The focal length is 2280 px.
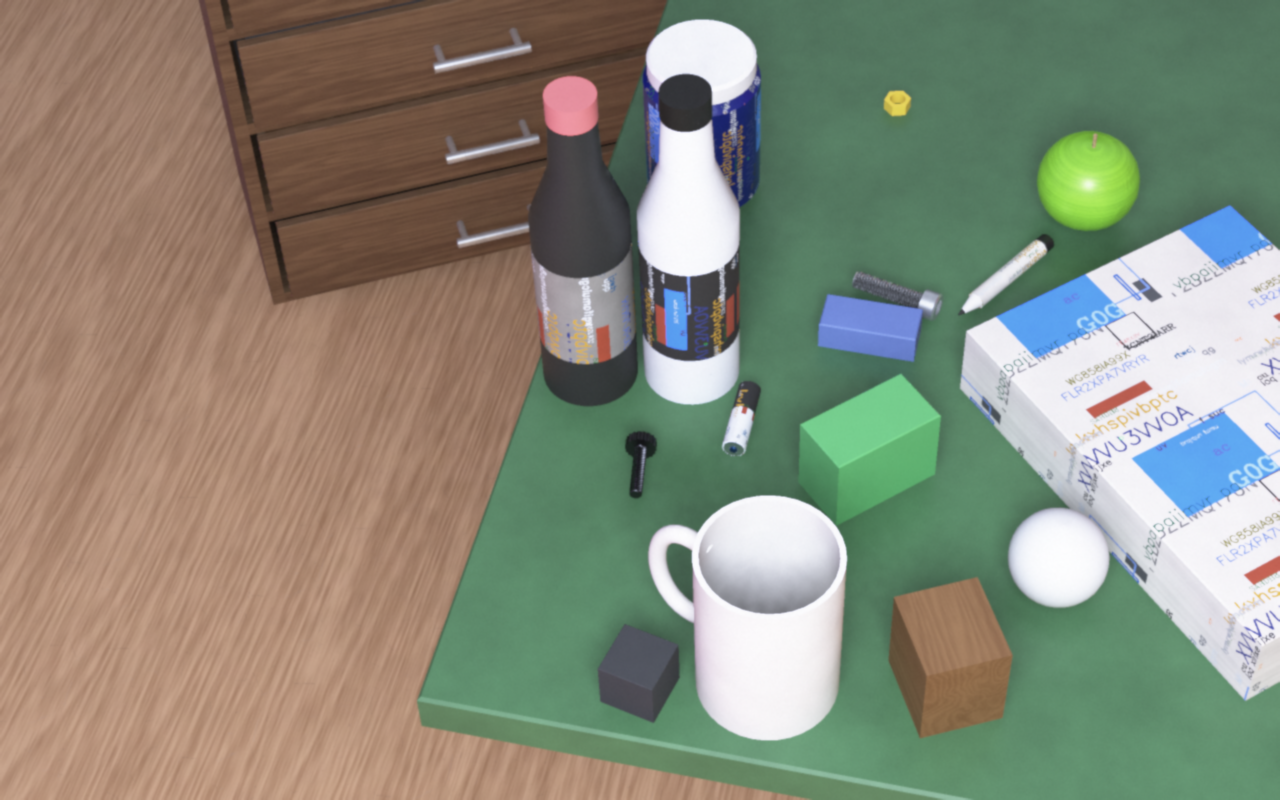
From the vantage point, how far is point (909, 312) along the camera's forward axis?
143.2 centimetres

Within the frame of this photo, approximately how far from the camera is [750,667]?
120.4cm

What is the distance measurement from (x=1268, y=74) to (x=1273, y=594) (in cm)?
49.9

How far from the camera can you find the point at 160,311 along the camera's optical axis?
2554mm

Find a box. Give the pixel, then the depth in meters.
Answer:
(868, 449), 1.316 meters

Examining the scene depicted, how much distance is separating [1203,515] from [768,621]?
0.28 meters

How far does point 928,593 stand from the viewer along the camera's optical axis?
4.072 ft

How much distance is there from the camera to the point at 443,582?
2.29 meters

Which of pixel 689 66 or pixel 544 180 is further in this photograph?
pixel 689 66

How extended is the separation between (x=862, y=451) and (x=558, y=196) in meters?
0.23

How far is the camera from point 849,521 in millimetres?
1352

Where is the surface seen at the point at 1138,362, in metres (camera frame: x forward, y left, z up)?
(1.354, -0.297, 0.022)

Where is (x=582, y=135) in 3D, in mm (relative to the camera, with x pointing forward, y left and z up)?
(1269, 32, 147)

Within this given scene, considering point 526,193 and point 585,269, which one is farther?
point 526,193

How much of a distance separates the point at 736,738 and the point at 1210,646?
27.0 cm

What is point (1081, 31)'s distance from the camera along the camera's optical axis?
1.64 metres

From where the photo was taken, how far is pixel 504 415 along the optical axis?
2.44 meters

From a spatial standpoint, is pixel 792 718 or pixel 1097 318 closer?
pixel 792 718

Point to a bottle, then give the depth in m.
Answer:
(582, 256), 1.317 m
